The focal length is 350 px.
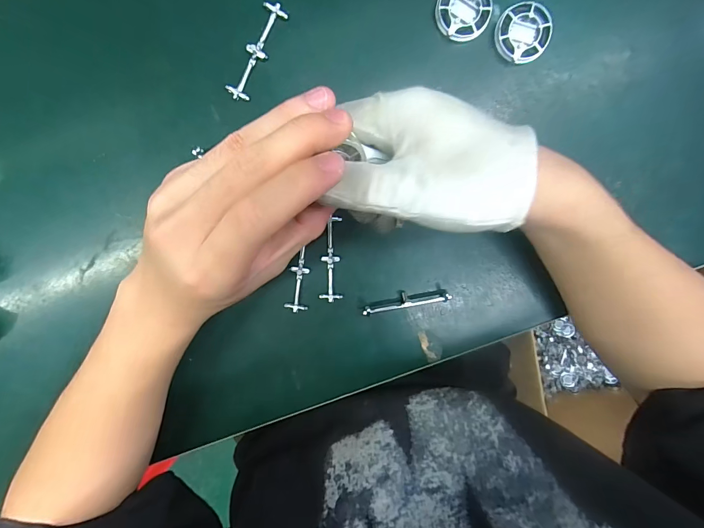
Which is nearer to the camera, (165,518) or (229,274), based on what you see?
(229,274)

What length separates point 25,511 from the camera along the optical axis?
23.5 cm

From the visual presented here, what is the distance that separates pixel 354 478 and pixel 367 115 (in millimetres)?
316

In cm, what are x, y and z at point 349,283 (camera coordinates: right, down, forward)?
(-0.3, 1.6, 29.4)

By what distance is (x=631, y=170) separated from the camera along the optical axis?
11.60 inches

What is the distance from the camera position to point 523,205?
17.6cm

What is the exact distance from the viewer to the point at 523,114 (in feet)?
0.901

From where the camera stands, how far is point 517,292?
0.298 metres

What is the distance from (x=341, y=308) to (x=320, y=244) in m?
0.057

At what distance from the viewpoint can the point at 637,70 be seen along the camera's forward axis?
0.272 meters

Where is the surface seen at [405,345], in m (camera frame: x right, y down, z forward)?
(0.046, 0.070, 0.306)

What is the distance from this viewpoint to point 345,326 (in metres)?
0.299

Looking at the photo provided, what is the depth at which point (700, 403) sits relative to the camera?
24.1 cm

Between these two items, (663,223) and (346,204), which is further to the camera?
(663,223)

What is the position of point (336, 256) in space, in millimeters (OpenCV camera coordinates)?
(-13, -7, 285)

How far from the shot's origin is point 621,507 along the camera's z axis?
0.221 metres

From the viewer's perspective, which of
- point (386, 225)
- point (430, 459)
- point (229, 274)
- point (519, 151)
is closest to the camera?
point (229, 274)

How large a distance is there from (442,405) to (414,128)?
26.9 cm

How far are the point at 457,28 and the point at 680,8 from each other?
166mm

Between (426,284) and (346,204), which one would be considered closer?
(346,204)

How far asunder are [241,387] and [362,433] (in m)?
0.134

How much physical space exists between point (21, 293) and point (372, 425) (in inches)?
13.60

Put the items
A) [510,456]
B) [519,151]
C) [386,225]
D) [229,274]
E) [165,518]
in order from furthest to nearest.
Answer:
1. [510,456]
2. [165,518]
3. [386,225]
4. [519,151]
5. [229,274]
